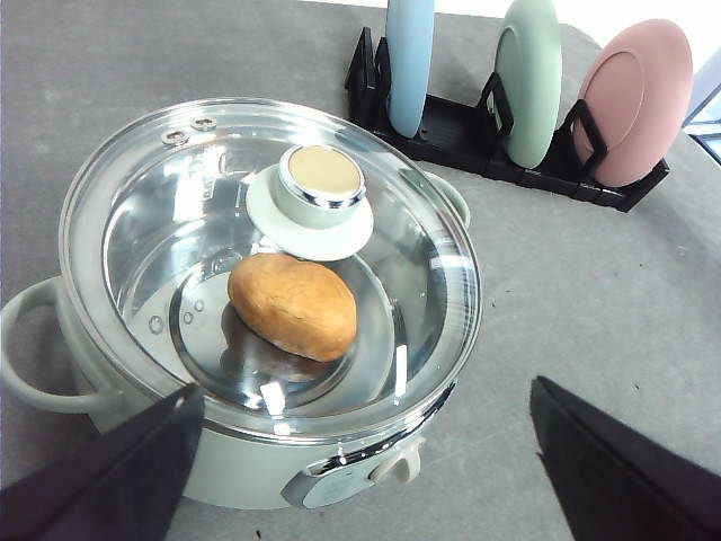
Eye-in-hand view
The point at 140,173 and the point at 699,255: which is further from the camera?
Answer: The point at 699,255 is farther.
Figure out the depth difference between the point at 661,281 and the closer point at 658,62
Answer: That's about 9.5cm.
Measure the point at 661,281 to the point at 358,391, straight line.
Answer: About 47.5cm apart.
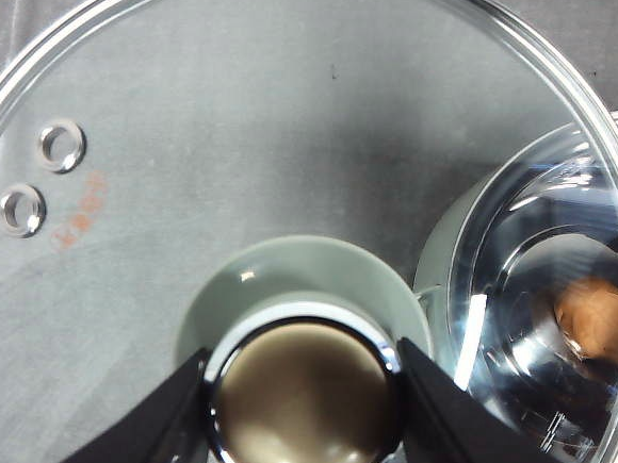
The point at 458,236 and the point at 92,119: which is further from the camera?
Answer: The point at 92,119 is farther.
Measure the point at 74,171 to the point at 434,170, straight line.
Answer: About 34.7cm apart.
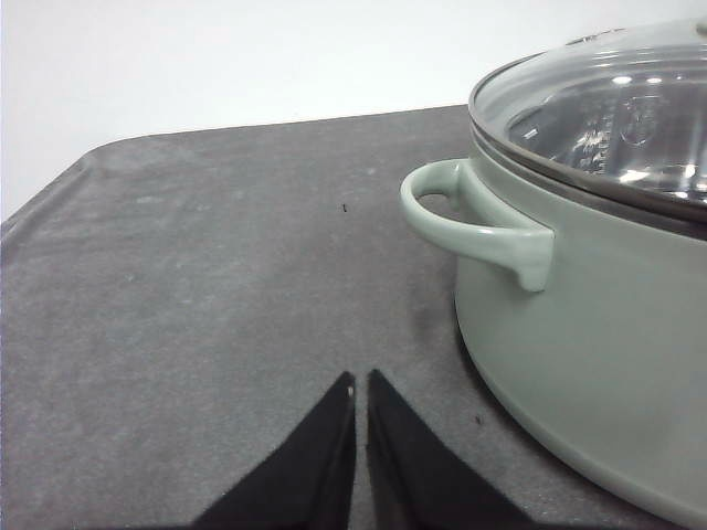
The point at 166,379 and the point at 600,285: which is further from the camera?
Answer: The point at 166,379 is farther.
Measure the point at 400,424 to the point at 166,379, straight line.
Answer: About 25.1cm apart.
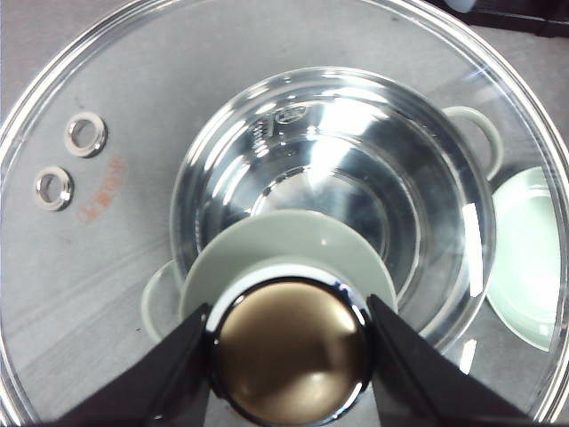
The point at 98,215 and the point at 263,225: which is further from the camera?
Answer: The point at 98,215 is farther.
Measure the point at 277,365 to the point at 323,298, straight line.
Answer: About 2.0cm apart.
